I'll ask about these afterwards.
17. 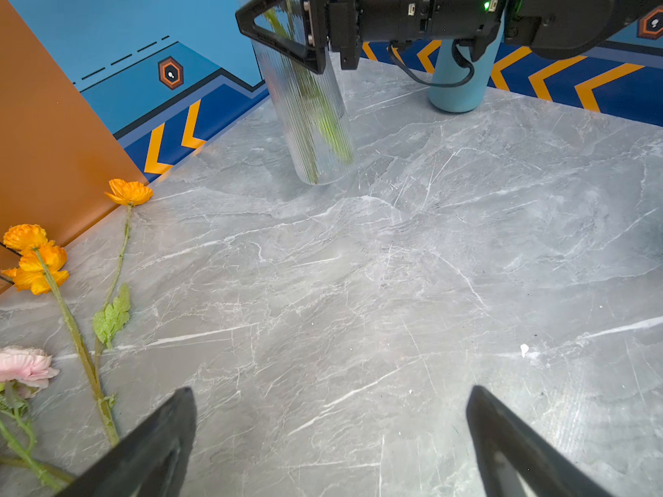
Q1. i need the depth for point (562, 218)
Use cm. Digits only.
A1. 37.5

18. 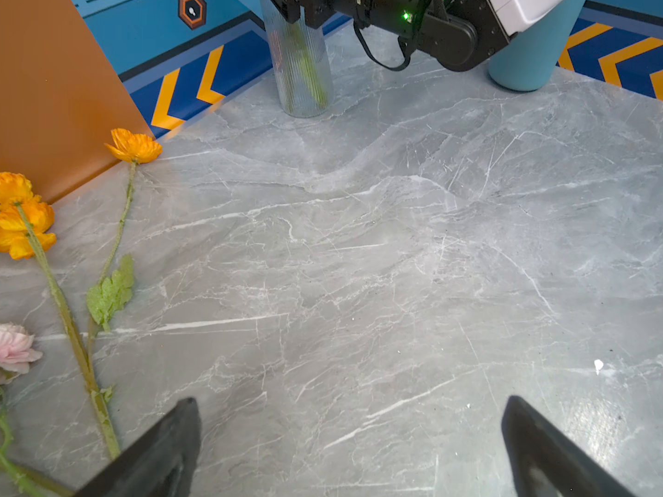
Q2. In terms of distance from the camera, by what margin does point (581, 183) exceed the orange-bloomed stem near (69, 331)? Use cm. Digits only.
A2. 5.7

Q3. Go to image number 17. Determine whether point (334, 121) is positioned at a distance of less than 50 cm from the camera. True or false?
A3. True.

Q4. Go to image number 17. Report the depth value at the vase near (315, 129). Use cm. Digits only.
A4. 32.0

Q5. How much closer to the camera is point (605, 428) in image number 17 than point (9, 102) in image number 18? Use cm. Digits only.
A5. 11.6

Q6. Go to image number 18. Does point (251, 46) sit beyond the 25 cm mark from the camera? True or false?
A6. True.

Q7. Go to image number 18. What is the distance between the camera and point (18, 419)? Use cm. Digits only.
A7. 28.9

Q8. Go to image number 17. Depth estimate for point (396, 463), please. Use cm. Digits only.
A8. 25.2

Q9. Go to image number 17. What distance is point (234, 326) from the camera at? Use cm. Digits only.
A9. 33.4

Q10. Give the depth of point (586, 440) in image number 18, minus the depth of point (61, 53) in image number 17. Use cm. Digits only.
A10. -12.0

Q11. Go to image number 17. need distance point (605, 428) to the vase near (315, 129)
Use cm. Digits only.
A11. 39.1

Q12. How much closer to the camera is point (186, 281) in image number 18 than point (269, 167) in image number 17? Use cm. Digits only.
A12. 14.0

